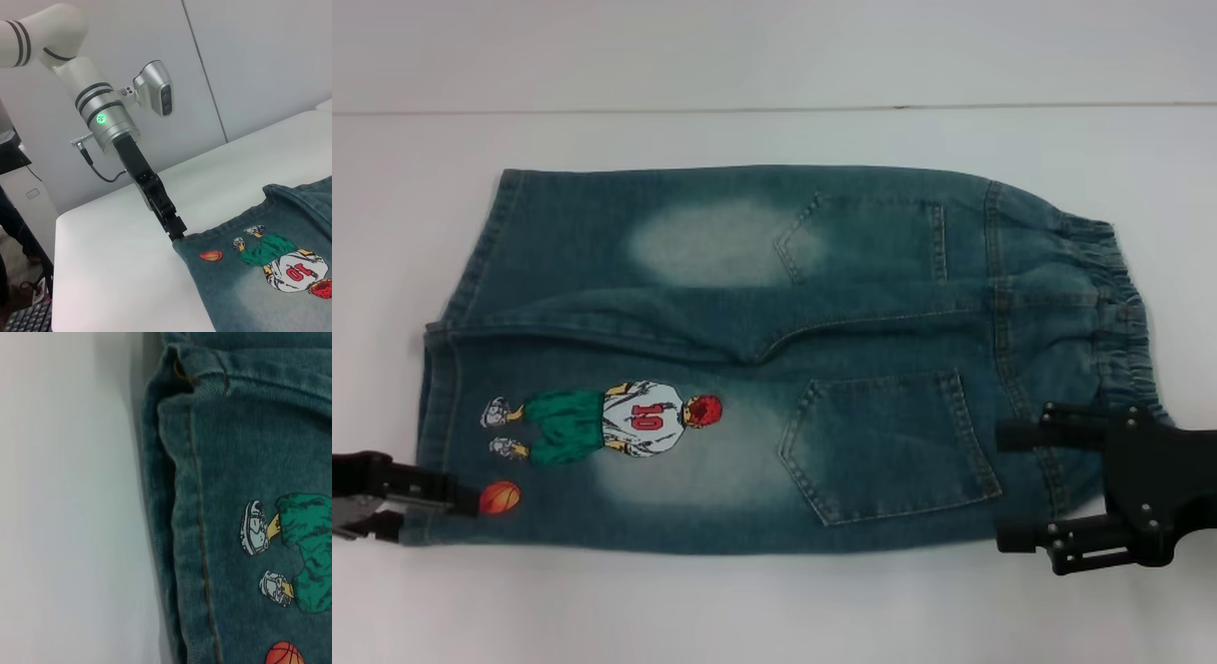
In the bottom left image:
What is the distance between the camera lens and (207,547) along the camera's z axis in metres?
0.190

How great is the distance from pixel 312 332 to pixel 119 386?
0.419ft

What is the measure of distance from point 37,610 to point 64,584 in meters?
0.012

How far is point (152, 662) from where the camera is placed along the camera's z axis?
0.576ft

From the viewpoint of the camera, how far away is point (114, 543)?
0.174 m

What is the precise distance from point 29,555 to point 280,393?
4.50 inches

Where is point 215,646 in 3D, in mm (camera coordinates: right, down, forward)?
(19, 58, 185)

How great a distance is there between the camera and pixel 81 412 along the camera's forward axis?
17.4 centimetres

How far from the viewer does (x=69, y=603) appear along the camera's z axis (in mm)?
161

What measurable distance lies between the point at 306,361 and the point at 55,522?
12.8cm

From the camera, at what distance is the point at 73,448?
17.0 cm

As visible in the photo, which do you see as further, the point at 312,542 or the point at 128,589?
the point at 312,542

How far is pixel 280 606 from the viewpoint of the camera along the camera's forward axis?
209 millimetres

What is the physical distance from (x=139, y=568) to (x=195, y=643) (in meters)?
0.036

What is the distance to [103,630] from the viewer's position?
166 millimetres

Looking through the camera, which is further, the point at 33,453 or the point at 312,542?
the point at 312,542

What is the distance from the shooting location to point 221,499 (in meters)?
0.198

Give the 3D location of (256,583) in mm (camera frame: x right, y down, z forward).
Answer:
(39, 36, 202)

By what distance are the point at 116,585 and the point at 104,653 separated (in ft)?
0.077

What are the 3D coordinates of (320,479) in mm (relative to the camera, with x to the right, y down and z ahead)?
(77, -9, 236)
